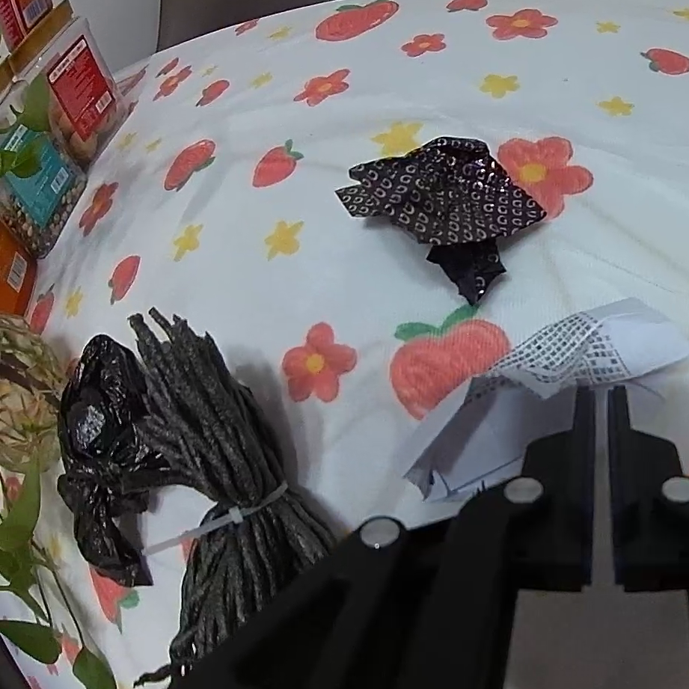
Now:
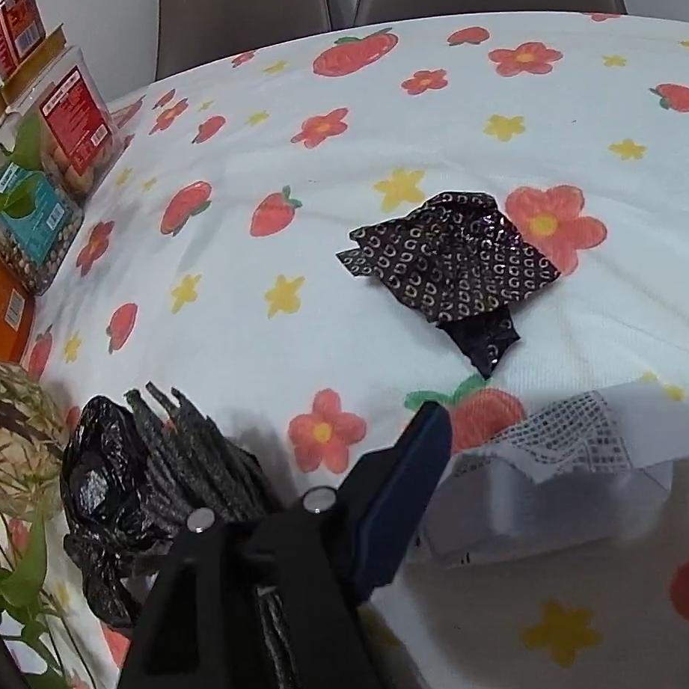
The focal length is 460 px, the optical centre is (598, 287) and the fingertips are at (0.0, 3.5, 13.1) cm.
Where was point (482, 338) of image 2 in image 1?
[470, 270]
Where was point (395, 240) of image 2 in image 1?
[391, 175]
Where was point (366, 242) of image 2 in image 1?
[365, 175]
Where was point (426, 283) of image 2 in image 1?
[419, 212]
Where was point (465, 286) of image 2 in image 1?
[455, 217]
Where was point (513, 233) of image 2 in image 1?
[503, 176]
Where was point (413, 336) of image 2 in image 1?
[405, 272]
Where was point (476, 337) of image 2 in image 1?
[465, 268]
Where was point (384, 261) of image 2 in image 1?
[381, 192]
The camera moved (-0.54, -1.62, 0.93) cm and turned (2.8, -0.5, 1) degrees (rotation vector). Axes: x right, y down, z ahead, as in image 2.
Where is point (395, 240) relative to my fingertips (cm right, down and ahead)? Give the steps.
In image 1: (391, 175)
Lens distortion: too large to triangulate
Depth by eye ≈ 14.5 cm
Right of the camera ≈ -6.9 cm
Down from the camera ≈ -1.6 cm
Offset = (right, down, depth) - fingertips = (-6.9, -1.6, 14.5) - (0.0, 3.5, 13.1) = (-6.9, -5.1, 1.4) cm
Between the fingers? no
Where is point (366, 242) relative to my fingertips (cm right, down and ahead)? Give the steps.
In image 1: (365, 175)
Lens distortion: too large to triangulate
Depth by eye ≈ 13.8 cm
Right of the camera ≈ -7.7 cm
Down from the camera ≈ -1.5 cm
Offset = (right, down, depth) - fingertips = (-7.7, -1.5, 13.8) - (0.0, 3.5, 13.1) = (-7.7, -5.0, 0.7) cm
Between the fingers? no
